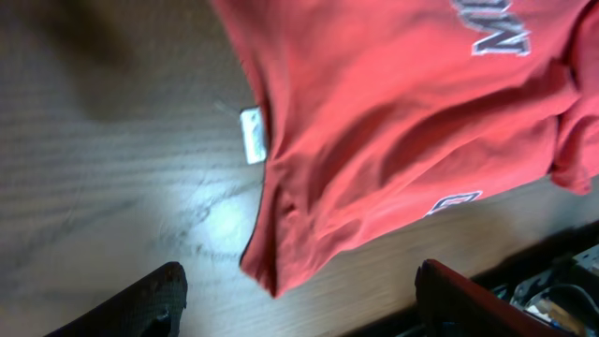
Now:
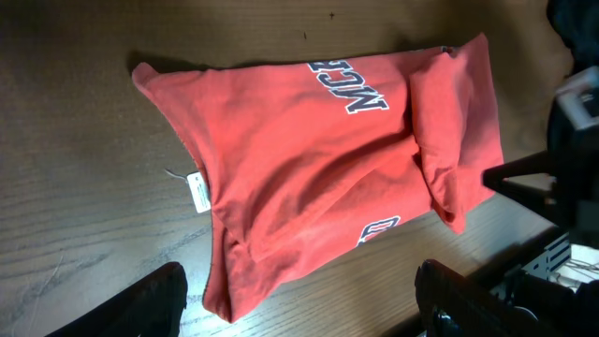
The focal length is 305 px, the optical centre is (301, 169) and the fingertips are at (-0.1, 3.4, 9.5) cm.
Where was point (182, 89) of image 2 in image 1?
out of view
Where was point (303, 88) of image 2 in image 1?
[424, 4]
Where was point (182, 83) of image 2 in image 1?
out of view
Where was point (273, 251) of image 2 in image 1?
[338, 226]
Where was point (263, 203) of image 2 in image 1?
[338, 165]
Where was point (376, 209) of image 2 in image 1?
[465, 184]
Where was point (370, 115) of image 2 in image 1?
[498, 61]
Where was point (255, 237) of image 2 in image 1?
[321, 210]
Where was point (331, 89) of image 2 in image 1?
[460, 13]
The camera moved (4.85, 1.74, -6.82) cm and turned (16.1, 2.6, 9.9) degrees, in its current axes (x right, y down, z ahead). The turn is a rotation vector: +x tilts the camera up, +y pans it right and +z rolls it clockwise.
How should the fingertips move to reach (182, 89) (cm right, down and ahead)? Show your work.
Match in image 1: out of view, so can't triangulate
Depth by eye: about 22.0 cm
Right of the camera = (x - centre x) * depth / focal length = (182 - 301) * 22.0 / 305 = -8.6 cm
Down from the camera = (y - centre y) * depth / focal length = (89 - 169) * 22.0 / 305 = -5.8 cm
Offset = (right, down, depth) - fingertips = (-8.6, -5.8, 22.0) - (-0.1, 3.4, 9.5) = (-8.5, -9.2, 12.5) cm
If I closed now, would that point be between the fingertips? no
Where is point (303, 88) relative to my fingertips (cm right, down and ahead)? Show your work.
Match in image 1: (424, 4)
Lens distortion: small
With the camera's turn undone = (424, 4) rotated by (-16.1, -2.6, -9.9) degrees = (377, 89)
Shift in x = 377 - 303 = 74 px
Pixels from centre = 377 - 301 = 76 px
Depth = (focal length * move right - pixels from centre * move ahead) / shift = (305 * 4.85 - 76 * (-6.82)) / 74 = (1479.25 - (-518.32)) / 74 = 1997.57 / 74 = 27.0 cm
Right of the camera = (x - centre x) * depth / focal length = (303 - 301) * 27.0 / 305 = 0.2 cm
Down from the camera = (y - centre y) * depth / focal length = (88 - 169) * 27.0 / 305 = -7.2 cm
Offset = (right, down, depth) - fingertips = (0.2, -7.2, 27.0) - (-0.1, 3.4, 9.5) = (0.3, -10.6, 17.5) cm
If I closed now, would that point be between the fingertips? no
